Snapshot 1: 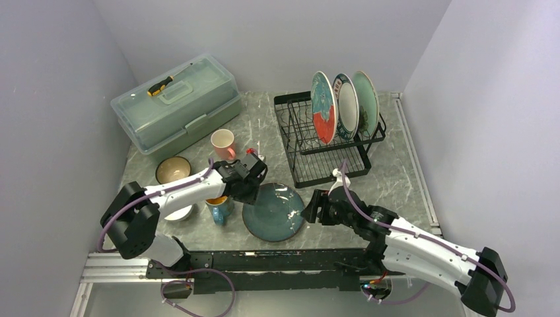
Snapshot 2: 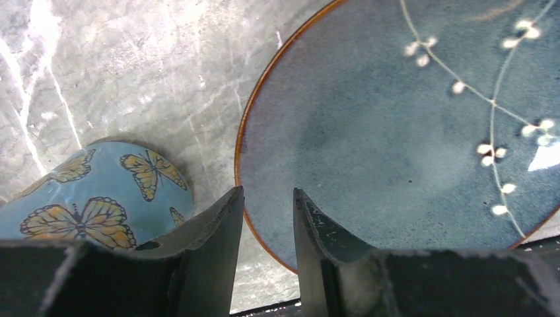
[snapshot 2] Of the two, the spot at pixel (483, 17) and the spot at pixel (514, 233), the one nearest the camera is the spot at pixel (483, 17).
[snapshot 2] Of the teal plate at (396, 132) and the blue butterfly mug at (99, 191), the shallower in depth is the blue butterfly mug.
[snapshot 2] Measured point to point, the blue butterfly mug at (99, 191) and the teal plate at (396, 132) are 16.5 cm apart.
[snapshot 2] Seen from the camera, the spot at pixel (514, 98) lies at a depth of 16.4 cm.
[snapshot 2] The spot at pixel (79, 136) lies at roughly 17.7 cm from the camera.
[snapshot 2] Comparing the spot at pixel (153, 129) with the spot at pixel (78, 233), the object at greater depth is the spot at pixel (153, 129).
